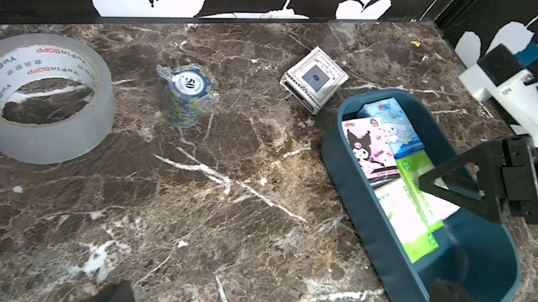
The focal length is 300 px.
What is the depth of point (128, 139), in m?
0.292
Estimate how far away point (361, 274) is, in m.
0.320
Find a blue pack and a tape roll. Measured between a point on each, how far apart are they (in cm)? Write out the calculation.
Blue pack: at (404, 143), depth ≈ 35.8 cm
Tape roll: at (23, 59), depth ≈ 25.9 cm
Offset in the image plane ≈ 38.0 cm
Depth offset = 35.8 - 25.9 = 9.9 cm
Distance = √(offset in the image plane² + depth offset²) = √(38.0² + 9.9²) = 39.3 cm
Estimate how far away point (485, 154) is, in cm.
26.4
